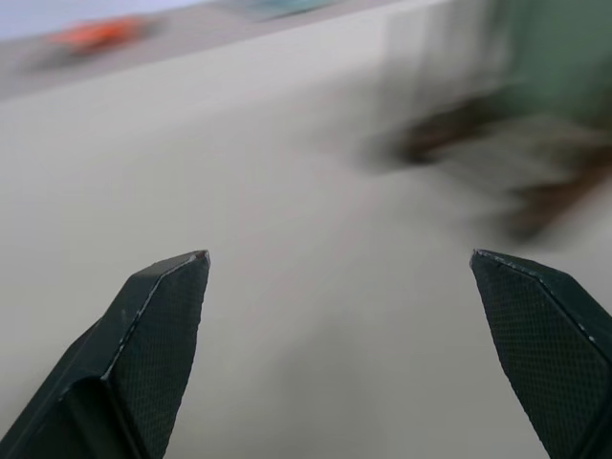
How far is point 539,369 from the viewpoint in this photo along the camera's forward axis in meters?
0.074

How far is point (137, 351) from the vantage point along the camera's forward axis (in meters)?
0.063

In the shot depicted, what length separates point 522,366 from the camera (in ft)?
0.260

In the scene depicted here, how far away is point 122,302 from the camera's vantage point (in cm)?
6.7

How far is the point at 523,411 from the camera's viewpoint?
0.078 meters

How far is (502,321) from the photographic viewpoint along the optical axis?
88mm

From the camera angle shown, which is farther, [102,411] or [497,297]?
[497,297]

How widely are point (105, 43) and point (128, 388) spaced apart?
20.00 inches

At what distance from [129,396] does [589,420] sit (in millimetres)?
74

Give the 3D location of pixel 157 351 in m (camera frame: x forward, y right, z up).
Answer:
(0.069, -0.027, -0.022)

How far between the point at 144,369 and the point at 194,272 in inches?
1.15

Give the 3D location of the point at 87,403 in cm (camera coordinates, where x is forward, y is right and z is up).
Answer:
(5.5, -3.2, -2.5)

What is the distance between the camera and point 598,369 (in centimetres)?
6.0

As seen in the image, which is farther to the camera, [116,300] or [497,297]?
[497,297]

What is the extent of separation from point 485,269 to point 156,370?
7.8 cm

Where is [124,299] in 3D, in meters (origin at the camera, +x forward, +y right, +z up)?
(0.068, -0.033, -0.012)

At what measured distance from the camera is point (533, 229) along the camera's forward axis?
0.634ft

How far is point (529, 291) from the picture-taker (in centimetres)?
7.7

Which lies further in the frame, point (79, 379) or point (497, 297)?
point (497, 297)

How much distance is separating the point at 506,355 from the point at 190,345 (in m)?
0.072
